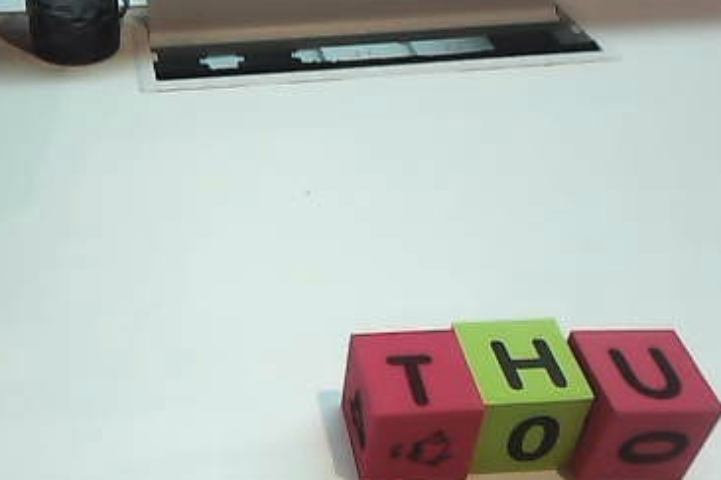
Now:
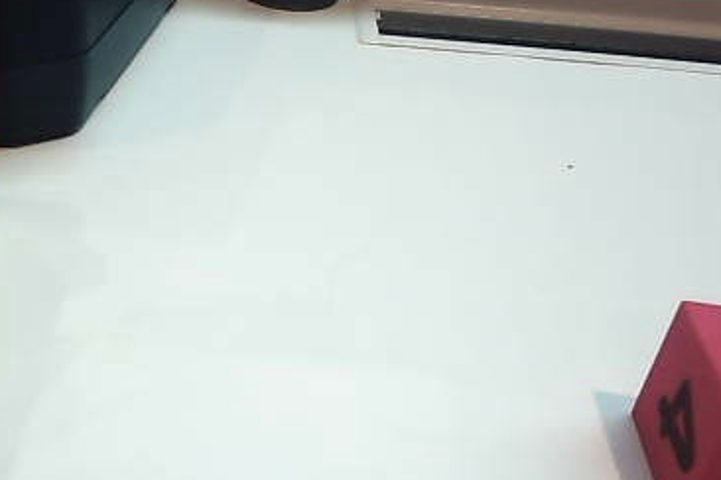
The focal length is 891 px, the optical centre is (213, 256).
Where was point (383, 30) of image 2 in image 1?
[159, 74]
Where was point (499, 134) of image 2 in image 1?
[254, 170]
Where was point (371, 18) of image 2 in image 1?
[149, 62]
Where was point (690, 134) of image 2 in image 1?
[399, 142]
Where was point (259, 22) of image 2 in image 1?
[54, 82]
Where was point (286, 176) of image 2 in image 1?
[90, 245]
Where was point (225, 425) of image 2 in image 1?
[64, 478]
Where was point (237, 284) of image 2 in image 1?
[61, 356]
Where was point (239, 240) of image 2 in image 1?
[59, 316]
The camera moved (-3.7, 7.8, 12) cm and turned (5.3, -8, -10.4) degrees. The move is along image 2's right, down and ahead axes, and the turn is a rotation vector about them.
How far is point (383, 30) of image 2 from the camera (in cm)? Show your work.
Same point in image 1: (159, 74)
Lens distortion: small
Without the rotation = (159, 74) rotated by (-5.3, 8, 10.4) degrees = (309, 162)
Shift in y = 162 - 30 = 132 px
Pixels from centre = 162 - 256 = -94 px
Depth = (focal length * move down - pixels from centre * move ahead) / shift = (891 * 7.8 - (-94) * 12) / 132 = (6949.8 - (-1128)) / 132 = 8077.8 / 132 = 61.2 cm
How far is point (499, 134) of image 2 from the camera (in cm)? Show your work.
Same point in image 1: (254, 170)
Lens distortion: small
Without the rotation = (254, 170) rotated by (-5.3, 8, 10.4) degrees = (387, 272)
Shift in y = 272 - 134 = 138 px
Pixels from centre = 272 - 256 = 16 px
Depth = (focal length * move down - pixels from centre * move ahead) / shift = (891 * 7.8 - 16 * 12) / 138 = (6949.8 - 192) / 138 = 6757.8 / 138 = 49.0 cm
